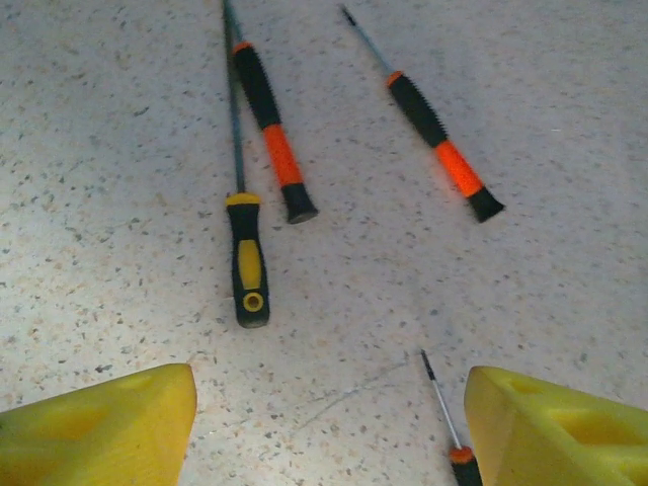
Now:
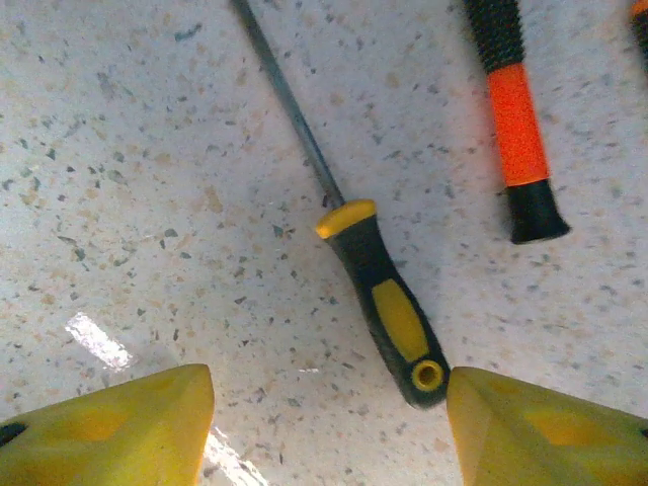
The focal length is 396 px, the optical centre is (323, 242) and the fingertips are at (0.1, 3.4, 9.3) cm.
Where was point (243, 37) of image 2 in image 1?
[173, 112]
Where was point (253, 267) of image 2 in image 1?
[187, 237]
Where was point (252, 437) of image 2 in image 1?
[194, 346]
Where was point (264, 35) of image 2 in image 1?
[185, 110]
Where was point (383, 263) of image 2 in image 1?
[251, 229]
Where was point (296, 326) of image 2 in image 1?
[217, 271]
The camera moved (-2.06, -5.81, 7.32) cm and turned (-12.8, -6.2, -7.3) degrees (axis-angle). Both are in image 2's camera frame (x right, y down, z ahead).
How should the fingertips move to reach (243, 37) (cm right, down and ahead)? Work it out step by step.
Same point in image 1: (173, 112)
Lens distortion: small
With the camera's turn undone = (173, 112) rotated by (12.8, 6.2, 7.3) degrees = (231, -6)
Parallax in y = -6 - 37 = -43 px
Pixels from centre = -6 - 242 = -248 px
Depth = (focal length * move down - pixels from centre * move ahead) / parallax = (396 * (-5.81) - (-248) * 7.32) / (-43) = (-2300.76 - (-1815.36)) / (-43) = -485.4 / (-43) = 11.3 cm
Right of the camera = (x - centre x) * depth / focal length = (243 - 323) * 11.3 / 396 = -2.3 cm
Down from the camera = (y - centre y) * depth / focal length = (37 - 242) * 11.3 / 396 = -5.8 cm
Offset = (right, down, depth) - fingertips = (-2.3, -5.8, 11.3) - (0.1, 3.4, 9.3) = (-2.4, -9.2, 2.0) cm
If I closed now, would that point be between the fingertips? no
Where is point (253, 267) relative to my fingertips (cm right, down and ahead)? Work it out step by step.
Same point in image 1: (187, 237)
Lens distortion: small
With the camera's turn undone = (187, 237) rotated by (12.8, 6.2, 7.3) degrees = (237, 134)
Parallax in y = 134 - 267 = -133 px
Pixels from centre = 134 - 242 = -108 px
Depth = (focal length * move down - pixels from centre * move ahead) / parallax = (396 * (-5.81) - (-108) * 7.32) / (-133) = (-2300.76 - (-790.56)) / (-133) = -1510.2 / (-133) = 11.4 cm
Right of the camera = (x - centre x) * depth / focal length = (253 - 323) * 11.4 / 396 = -2.0 cm
Down from the camera = (y - centre y) * depth / focal length = (267 - 242) * 11.4 / 396 = 0.7 cm
Offset = (right, down, depth) - fingertips = (-2.0, 0.7, 11.4) - (0.1, 3.4, 9.3) = (-2.1, -2.7, 2.1) cm
If I closed now, would that point be between the fingertips? no
